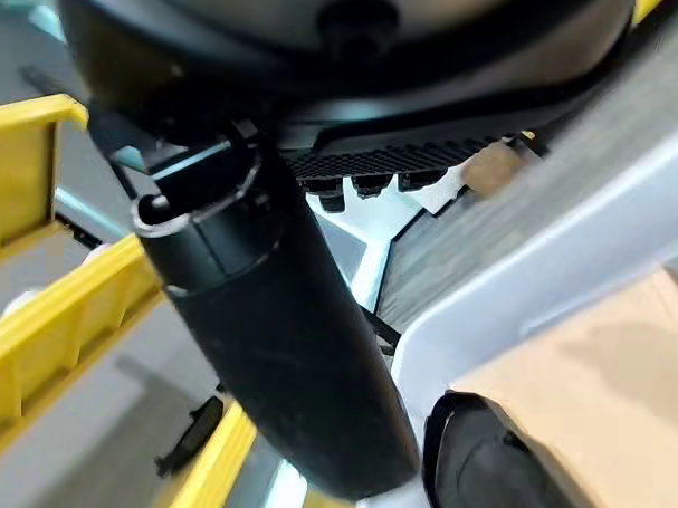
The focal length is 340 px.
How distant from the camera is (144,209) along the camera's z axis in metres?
0.062

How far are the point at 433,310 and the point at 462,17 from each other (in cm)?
36.2

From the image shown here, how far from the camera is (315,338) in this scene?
0.068 metres

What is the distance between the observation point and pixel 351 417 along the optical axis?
78mm

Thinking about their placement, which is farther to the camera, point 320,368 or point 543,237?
point 543,237

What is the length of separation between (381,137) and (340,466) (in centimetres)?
7.8

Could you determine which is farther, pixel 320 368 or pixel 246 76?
pixel 320 368

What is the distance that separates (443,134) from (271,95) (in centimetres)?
3.2

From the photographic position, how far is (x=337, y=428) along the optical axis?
0.078 m

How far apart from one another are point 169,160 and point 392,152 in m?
0.043

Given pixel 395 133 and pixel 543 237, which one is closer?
pixel 395 133

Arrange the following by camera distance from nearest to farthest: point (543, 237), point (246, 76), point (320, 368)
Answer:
point (246, 76) → point (320, 368) → point (543, 237)

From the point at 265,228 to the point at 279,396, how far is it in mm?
37

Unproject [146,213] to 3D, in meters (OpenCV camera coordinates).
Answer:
(-0.035, -0.007, 0.061)

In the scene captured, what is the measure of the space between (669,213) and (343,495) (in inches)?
12.41

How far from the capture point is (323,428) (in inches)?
3.02

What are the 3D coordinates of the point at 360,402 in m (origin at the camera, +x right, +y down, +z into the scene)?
(0.005, 0.035, 0.077)

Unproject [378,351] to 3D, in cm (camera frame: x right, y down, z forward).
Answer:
(1.0, 2.4, 8.3)

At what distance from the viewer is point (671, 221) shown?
261mm

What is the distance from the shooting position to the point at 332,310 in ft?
0.229

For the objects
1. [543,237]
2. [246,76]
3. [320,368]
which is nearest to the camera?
[246,76]

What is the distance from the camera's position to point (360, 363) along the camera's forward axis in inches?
2.97

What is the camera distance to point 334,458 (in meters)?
0.081
